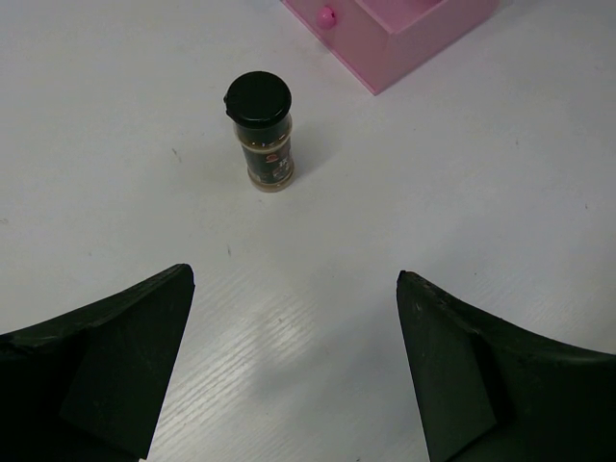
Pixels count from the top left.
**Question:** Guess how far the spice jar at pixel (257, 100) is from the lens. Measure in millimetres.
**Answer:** Roughly 230 mm.

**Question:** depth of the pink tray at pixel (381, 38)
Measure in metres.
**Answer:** Depth: 0.296 m.

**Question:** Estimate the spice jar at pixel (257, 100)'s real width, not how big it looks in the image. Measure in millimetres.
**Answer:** Around 36 mm across.

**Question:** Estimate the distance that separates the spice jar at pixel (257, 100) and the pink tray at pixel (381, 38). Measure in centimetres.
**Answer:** That's roughly 13.2 cm.

